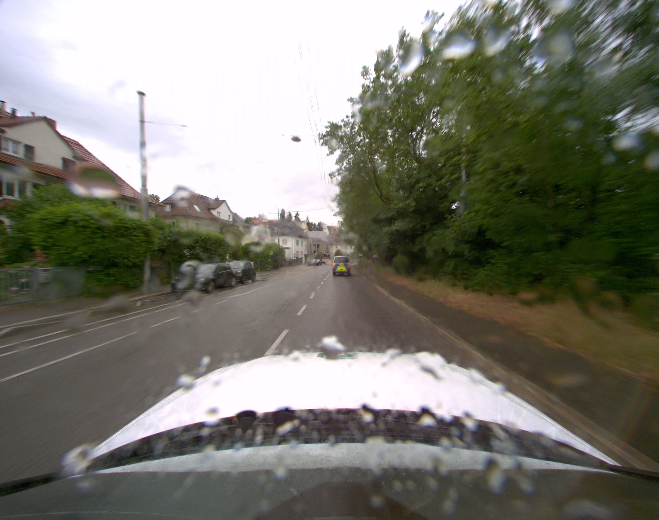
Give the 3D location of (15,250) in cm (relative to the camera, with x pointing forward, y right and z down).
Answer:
(1271, -1642, -38)

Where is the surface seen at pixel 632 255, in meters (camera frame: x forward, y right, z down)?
(4.66, 5.64, -0.05)

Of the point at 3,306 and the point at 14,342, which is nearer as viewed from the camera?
the point at 14,342

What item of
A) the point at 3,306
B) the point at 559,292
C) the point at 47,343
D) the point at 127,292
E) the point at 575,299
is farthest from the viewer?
the point at 127,292

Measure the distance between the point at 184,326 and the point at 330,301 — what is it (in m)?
4.74

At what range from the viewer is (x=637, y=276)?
5.07 meters

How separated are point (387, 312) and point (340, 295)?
11.8 ft

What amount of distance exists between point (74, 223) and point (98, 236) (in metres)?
0.78

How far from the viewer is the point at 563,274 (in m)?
5.82

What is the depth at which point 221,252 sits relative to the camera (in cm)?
1989

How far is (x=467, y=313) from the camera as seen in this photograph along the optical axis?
20.8ft

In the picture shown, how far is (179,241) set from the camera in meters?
15.2

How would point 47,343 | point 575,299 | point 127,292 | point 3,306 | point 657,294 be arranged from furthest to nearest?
point 127,292
point 3,306
point 575,299
point 47,343
point 657,294

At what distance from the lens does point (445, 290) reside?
8.90 metres

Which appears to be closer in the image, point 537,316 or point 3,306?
point 537,316

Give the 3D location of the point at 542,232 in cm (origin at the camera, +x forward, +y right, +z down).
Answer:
(689, 582, -72)

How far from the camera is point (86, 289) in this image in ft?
32.6

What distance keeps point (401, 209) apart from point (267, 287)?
27.6 ft

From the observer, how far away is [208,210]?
39.1 metres

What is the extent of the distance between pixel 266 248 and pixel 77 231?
2282cm

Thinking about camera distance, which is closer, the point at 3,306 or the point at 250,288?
the point at 3,306

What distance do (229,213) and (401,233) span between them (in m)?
37.6

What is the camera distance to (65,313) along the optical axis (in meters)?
7.51
